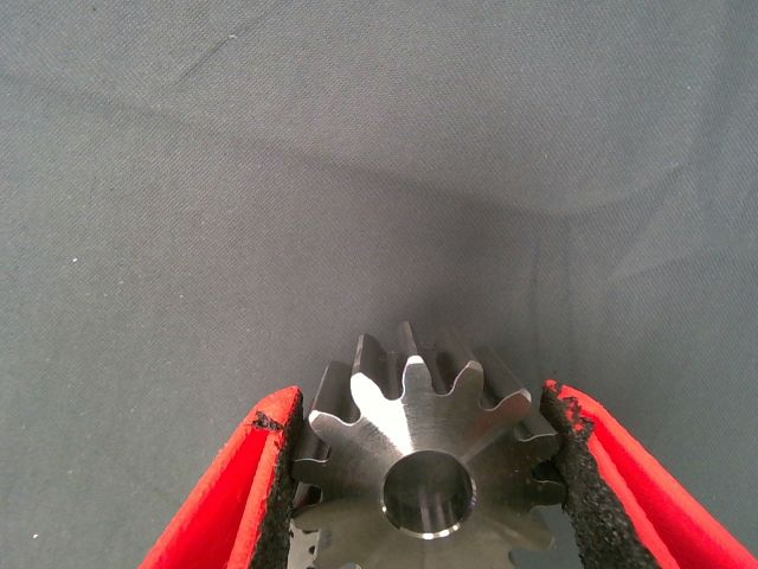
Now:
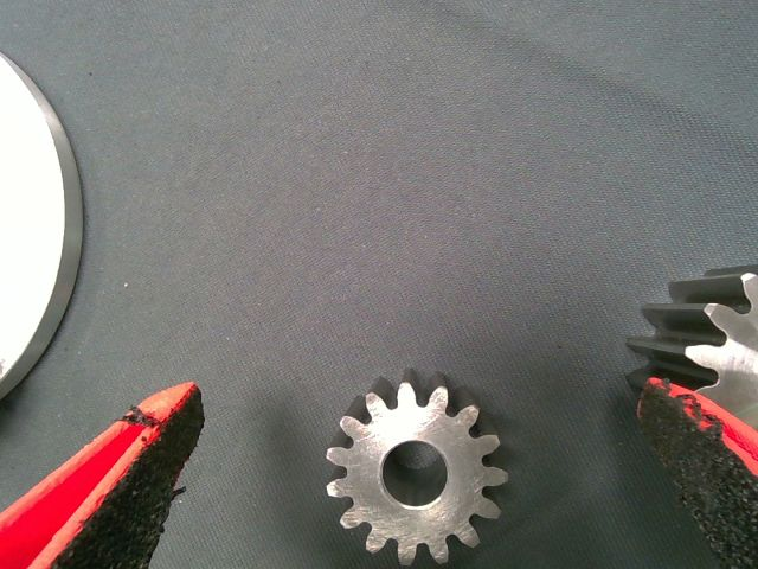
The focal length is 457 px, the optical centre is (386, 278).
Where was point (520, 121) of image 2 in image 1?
[326, 229]
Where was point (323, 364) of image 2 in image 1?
hidden
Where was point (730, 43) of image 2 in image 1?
[498, 118]
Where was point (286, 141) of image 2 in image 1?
[98, 300]
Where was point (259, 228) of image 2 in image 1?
[104, 387]
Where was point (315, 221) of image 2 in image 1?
[157, 366]
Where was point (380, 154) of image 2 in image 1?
[200, 290]
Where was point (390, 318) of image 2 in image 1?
hidden
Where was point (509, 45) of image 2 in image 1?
[297, 155]
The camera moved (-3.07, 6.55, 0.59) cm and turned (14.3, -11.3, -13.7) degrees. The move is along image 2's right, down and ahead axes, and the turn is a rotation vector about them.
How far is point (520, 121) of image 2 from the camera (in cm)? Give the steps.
Match in image 1: (326, 229)
Lens distortion: small
With the camera's turn undone = (326, 229) rotated by (-14.3, 11.3, 13.7) degrees = (416, 341)
Shift in y = 341 - 121 = 220 px
Pixels from centre = 341 - 278 = 63 px
Depth = (focal length * move down - pixels from centre * move ahead) / shift = (457 * 6.55 - 63 * 0.59) / 220 = (2993.35 - 37.17) / 220 = 2956.18 / 220 = 13.4 cm
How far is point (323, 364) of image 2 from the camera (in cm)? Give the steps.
Match in image 1: hidden, so can't triangulate
Estimated depth: about 13.5 cm
